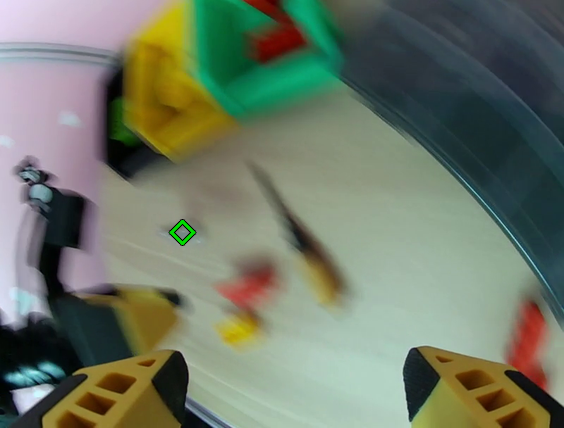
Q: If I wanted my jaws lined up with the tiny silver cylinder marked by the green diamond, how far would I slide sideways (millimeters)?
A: 136 millimeters to the left
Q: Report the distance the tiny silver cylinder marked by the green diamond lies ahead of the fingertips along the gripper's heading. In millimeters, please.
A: 247 millimeters
